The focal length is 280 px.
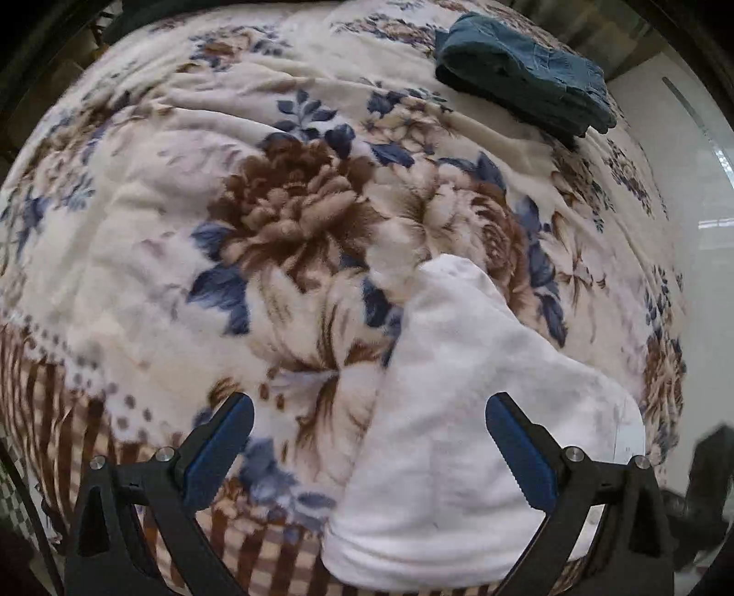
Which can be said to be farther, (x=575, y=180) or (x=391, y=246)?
(x=575, y=180)

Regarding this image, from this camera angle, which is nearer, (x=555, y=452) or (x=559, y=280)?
(x=555, y=452)

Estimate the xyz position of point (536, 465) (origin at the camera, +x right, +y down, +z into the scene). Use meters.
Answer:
(0.049, 0.046, 0.063)

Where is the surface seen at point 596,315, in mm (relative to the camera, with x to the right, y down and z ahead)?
(226, 6, 216)

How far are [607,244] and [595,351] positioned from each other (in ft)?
0.461

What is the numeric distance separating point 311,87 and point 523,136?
0.237 metres

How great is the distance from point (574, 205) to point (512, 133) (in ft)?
0.353

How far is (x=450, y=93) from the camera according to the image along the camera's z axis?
238mm

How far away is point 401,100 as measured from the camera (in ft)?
0.717

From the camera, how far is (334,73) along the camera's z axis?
209 mm

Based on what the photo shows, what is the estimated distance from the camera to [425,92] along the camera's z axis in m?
0.228

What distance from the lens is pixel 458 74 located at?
0.828 ft

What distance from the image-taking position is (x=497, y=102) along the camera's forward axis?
0.849 ft

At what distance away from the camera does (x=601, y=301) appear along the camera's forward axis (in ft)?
0.724

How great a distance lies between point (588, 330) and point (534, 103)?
303 millimetres

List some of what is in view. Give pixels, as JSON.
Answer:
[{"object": "folded teal garment", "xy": [523, 77]}, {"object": "plush floral blanket", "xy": [275, 220]}]

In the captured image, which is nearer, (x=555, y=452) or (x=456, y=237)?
(x=555, y=452)

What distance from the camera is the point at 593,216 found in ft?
0.816
